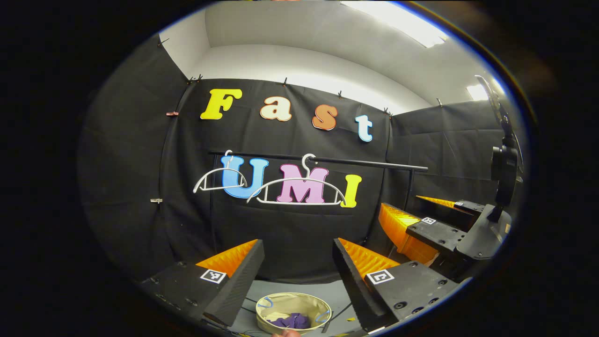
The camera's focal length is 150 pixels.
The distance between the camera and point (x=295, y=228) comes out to 102 centimeters.
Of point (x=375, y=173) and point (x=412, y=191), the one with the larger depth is point (x=375, y=173).
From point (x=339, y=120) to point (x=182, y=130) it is 126 centimeters.
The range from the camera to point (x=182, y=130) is 84 centimeters.
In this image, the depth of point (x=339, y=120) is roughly 115 centimeters.
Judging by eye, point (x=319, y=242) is 106 centimeters from the camera.
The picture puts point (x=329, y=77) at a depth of 133 centimeters.
